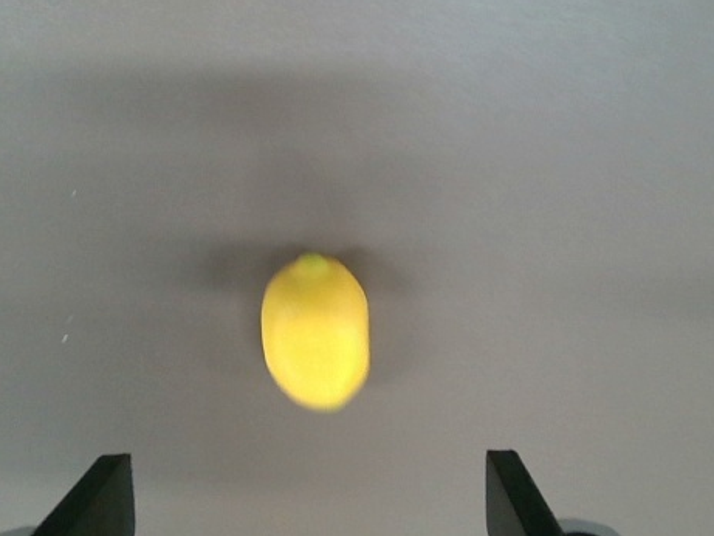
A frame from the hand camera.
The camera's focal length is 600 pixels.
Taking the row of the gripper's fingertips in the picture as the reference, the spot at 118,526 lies below it.
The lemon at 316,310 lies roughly 6 inches from the fingertips.
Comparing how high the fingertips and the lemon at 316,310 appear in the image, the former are lower.
